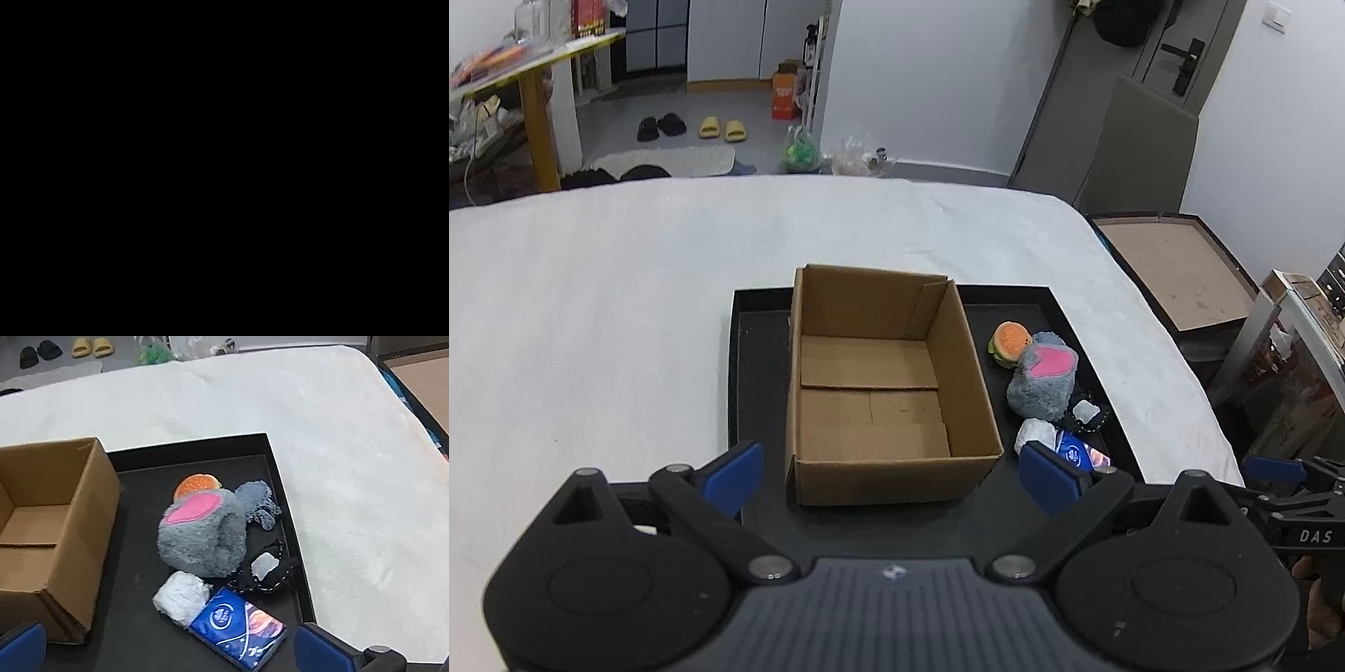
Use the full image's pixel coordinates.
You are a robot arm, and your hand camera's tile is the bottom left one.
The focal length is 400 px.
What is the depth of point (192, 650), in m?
0.356
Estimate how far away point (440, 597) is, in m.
0.333
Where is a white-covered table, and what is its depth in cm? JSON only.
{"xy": [373, 455], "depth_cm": 48.3}
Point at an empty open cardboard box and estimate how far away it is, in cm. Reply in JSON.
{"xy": [26, 545], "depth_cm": 46.6}
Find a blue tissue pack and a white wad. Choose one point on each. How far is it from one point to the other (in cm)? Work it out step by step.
Blue tissue pack: at (237, 631), depth ≈ 33.7 cm
White wad: at (182, 596), depth ≈ 36.3 cm
Offset across the image ≈ 5.5 cm
Depth offset = 36.3 − 33.7 = 2.6 cm
Straight-line distance = √(offset across the image² + depth offset²) = √(5.5² + 2.6²) = 6.1 cm
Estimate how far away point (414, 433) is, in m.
0.493
